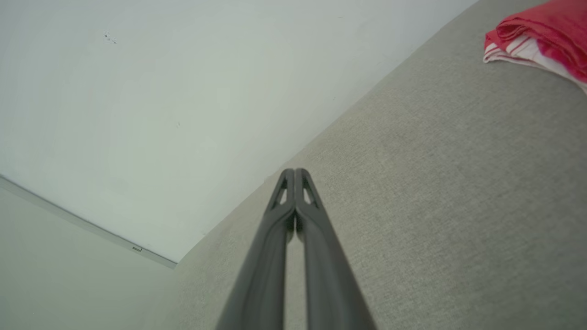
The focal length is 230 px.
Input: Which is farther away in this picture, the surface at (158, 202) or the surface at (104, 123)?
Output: the surface at (158, 202)
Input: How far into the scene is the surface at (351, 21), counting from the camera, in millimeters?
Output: 524 mm
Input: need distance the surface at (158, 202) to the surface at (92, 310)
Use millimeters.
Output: 523 mm
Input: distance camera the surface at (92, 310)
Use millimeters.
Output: 835 mm
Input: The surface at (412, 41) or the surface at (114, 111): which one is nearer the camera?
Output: the surface at (412, 41)
